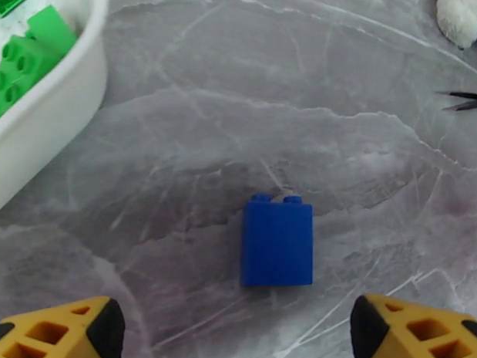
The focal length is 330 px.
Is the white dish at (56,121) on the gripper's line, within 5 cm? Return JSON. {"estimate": false}
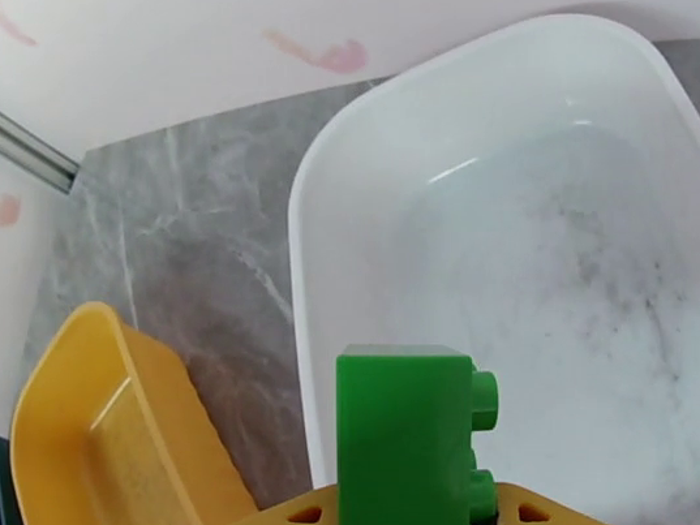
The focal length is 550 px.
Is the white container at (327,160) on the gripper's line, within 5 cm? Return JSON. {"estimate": true}
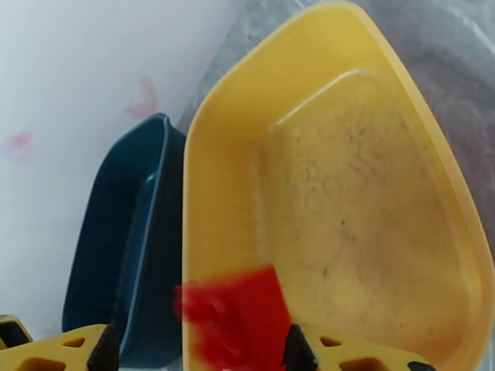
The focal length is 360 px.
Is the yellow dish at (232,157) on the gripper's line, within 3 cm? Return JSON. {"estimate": false}
